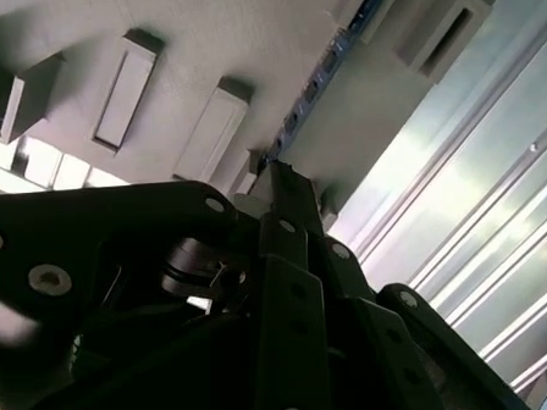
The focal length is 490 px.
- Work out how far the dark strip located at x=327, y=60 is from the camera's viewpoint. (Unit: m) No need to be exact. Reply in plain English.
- The range from the camera to the dark strip located at x=327, y=60 is 0.22 metres.
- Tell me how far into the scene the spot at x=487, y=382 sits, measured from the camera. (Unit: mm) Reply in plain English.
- The spot at x=487, y=382 lies at roughly 104 millimetres from the camera.
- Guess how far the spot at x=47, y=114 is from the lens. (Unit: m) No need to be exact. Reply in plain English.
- Seen from the camera, the spot at x=47, y=114 lies at a depth of 0.24 metres.
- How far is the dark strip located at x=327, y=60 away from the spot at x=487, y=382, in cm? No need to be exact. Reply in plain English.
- The straight-line distance between the dark strip located at x=327, y=60 and the spot at x=487, y=382 is 15 centimetres.
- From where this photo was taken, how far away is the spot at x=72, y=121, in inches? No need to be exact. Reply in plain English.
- The z-distance from the camera to the spot at x=72, y=121 is 10 inches.
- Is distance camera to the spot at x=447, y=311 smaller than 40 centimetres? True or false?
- True.
